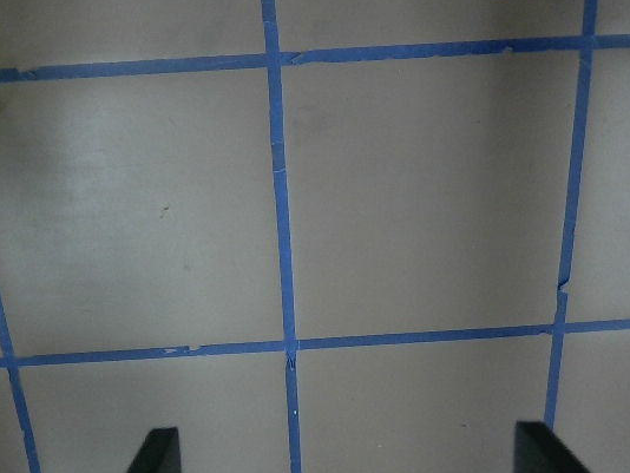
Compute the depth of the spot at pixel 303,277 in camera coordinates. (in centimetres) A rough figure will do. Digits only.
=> 47
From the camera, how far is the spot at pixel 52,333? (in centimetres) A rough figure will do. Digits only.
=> 47
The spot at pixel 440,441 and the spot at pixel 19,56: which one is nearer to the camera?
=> spot at pixel 19,56
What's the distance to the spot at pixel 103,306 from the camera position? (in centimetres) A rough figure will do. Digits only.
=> 46
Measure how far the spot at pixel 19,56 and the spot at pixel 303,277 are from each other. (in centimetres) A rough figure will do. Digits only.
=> 28
